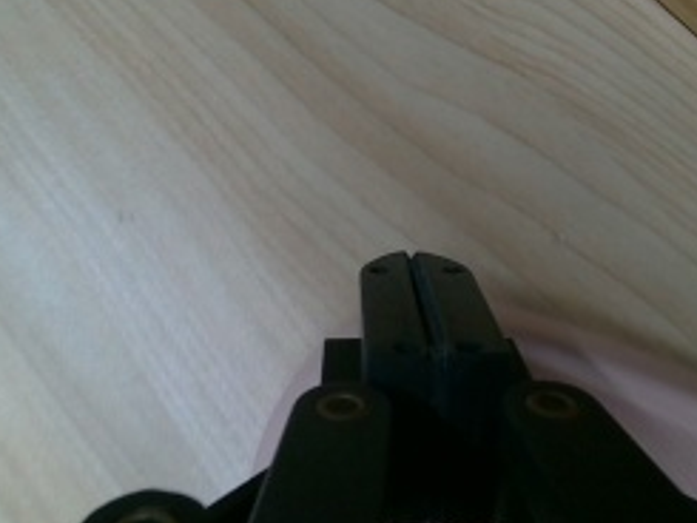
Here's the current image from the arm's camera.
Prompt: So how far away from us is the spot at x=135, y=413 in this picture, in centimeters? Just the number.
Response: 15.8

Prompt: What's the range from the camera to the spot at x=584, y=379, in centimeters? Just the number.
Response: 14.5

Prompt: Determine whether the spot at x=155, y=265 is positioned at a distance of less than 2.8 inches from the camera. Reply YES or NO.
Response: NO

